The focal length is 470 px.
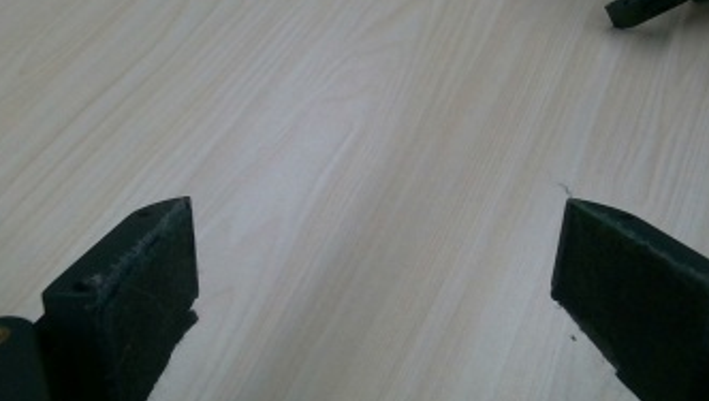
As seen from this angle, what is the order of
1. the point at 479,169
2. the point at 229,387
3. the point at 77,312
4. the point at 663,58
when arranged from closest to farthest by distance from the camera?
the point at 77,312 → the point at 229,387 → the point at 479,169 → the point at 663,58

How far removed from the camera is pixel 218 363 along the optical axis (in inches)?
8.28

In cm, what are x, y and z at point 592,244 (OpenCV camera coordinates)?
(4.3, 0.8, 8.6)

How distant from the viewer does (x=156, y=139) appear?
10.01 inches

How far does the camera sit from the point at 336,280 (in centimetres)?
23.0

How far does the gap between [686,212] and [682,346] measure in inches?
9.19

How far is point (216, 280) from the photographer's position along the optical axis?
0.738 feet

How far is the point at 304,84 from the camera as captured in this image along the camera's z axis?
0.909ft

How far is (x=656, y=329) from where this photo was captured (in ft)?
0.242

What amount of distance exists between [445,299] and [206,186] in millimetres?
137

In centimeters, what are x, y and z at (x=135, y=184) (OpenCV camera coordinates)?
(-11.7, -0.9, 24.3)

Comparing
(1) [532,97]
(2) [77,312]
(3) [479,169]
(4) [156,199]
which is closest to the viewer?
(2) [77,312]

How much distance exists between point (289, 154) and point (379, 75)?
7.7 centimetres

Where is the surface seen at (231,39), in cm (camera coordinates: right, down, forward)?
(-7.8, -10.2, 28.8)

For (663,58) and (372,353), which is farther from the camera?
(663,58)

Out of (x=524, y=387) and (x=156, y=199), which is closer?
(x=524, y=387)

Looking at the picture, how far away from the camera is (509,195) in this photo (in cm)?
25.6

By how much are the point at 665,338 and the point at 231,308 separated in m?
0.185

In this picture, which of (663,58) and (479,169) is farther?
(663,58)

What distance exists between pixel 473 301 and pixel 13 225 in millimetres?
235

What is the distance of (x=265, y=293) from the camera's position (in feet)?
0.737

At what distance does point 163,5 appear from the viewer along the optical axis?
0.974 ft

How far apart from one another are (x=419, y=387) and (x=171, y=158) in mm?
173
